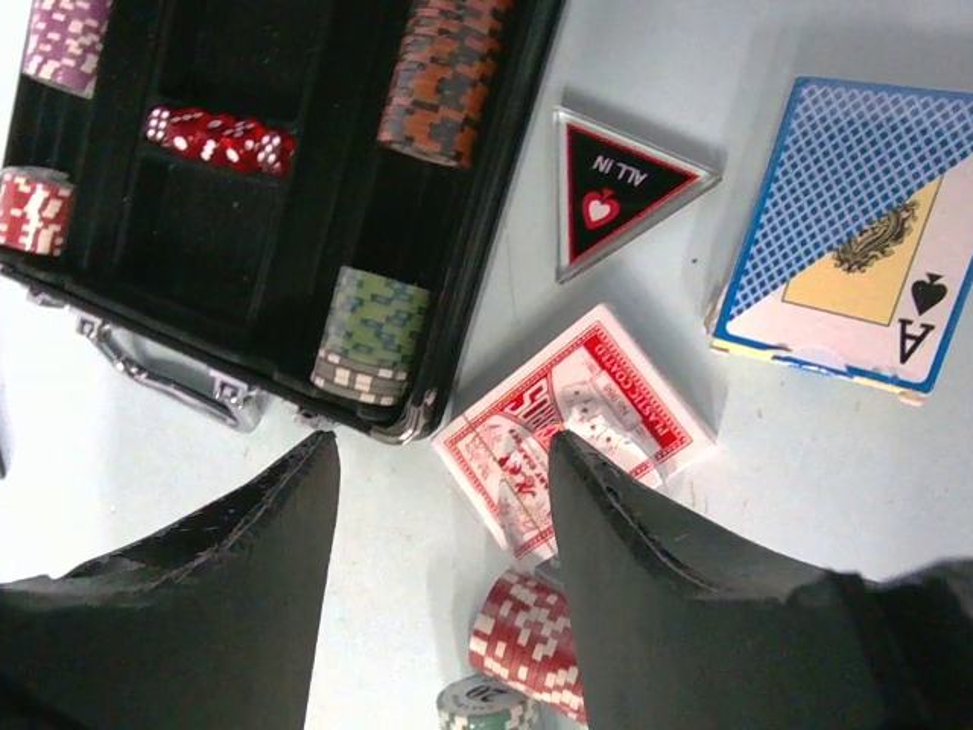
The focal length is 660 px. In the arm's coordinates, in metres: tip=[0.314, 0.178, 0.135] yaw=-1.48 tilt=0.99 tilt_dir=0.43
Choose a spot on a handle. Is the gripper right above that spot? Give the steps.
Handle: at (234, 403)
Going straight down, the gripper lands at: (587, 417)
Offset right in the picture ≈ -0.156 m
Offset up in the picture ≈ 0.005 m
Picture right, in the arm's axes = (cos(yaw), sin(yaw)) = (cos(-1.48), sin(-1.48)) = (0.091, -0.996)
Picture up, in the arm's axes = (-sin(yaw), cos(yaw)) = (0.996, 0.091)
Move = offset right * picture right + offset up * picture up = -0.156 * (0.091, -0.996) + 0.005 * (0.996, 0.091) = (-0.009, 0.156) m
New position = tip + move = (0.314, 0.178) + (-0.009, 0.156) = (0.305, 0.334) m
Length of the move = sqrt((-0.009)^2 + 0.156^2) = 0.156 m
Lined up (within 0.02 m)? 0.156 >= 0.02, so no
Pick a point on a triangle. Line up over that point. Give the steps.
Triangle: at (628, 183)
Going straight down, the gripper lands at: (587, 417)
Offset right in the picture ≈ 0.019 m
Offset up in the picture ≈ 0.090 m
Picture right, in the arm's axes = (cos(yaw), sin(yaw)) = (cos(-1.48), sin(-1.48)) = (0.091, -0.996)
Picture up, in the arm's axes = (-sin(yaw), cos(yaw)) = (0.996, 0.091)
Move = offset right * picture right + offset up * picture up = 0.019 * (0.091, -0.996) + 0.090 * (0.996, 0.091) = (0.091, -0.011) m
New position = tip + move = (0.314, 0.178) + (0.091, -0.011) = (0.405, 0.167) m
Length of the move = sqrt(0.091^2 + (-0.011)^2) = 0.092 m
Lined up to begin with (within 0.02 m)? 0.092 >= 0.02, so no
